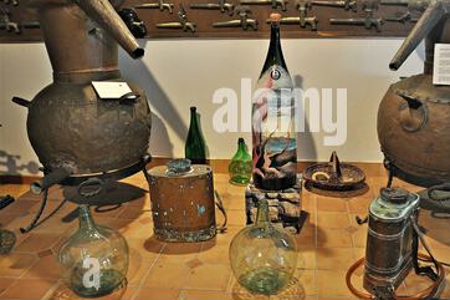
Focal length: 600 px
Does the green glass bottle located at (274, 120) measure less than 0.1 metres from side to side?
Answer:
no
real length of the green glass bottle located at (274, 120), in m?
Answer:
0.86
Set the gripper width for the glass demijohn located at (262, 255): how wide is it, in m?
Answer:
0.29
